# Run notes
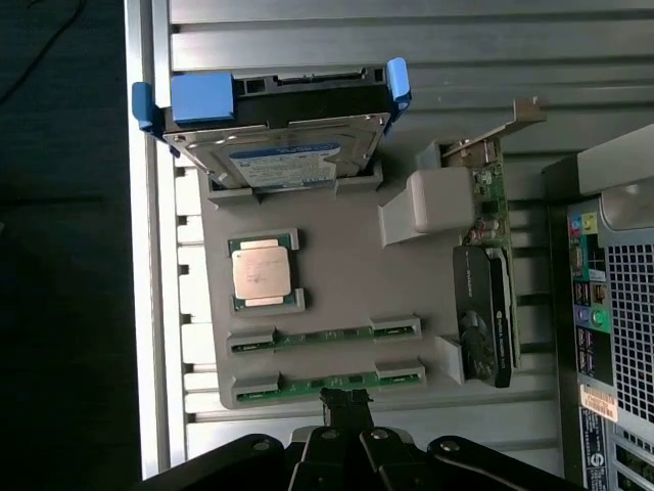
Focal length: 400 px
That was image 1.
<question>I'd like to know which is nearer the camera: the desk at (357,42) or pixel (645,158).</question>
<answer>pixel (645,158)</answer>
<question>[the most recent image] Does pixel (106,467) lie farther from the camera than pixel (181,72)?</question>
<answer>Yes.</answer>
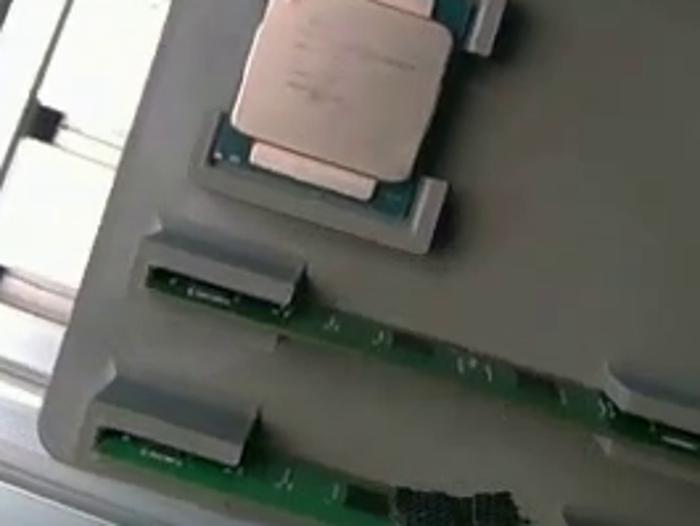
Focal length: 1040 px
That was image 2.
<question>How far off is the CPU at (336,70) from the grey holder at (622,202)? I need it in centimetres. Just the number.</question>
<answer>7.5</answer>
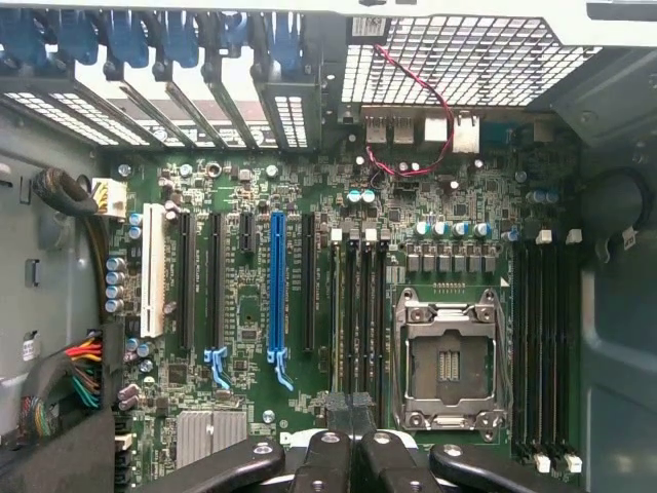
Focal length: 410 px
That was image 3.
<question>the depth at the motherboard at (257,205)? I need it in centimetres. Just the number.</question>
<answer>27.6</answer>
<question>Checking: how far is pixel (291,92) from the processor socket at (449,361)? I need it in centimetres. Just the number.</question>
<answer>19.9</answer>
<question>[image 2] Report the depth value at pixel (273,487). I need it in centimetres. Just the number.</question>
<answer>23.4</answer>
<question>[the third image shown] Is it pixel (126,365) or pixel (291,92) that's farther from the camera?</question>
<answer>pixel (126,365)</answer>
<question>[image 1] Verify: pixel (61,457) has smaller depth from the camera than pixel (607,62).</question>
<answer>No.</answer>
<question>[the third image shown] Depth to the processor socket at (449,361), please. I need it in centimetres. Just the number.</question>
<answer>27.3</answer>
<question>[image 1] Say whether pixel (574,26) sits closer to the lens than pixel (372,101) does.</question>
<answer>No.</answer>
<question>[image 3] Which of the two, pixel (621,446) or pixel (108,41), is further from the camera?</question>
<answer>pixel (621,446)</answer>
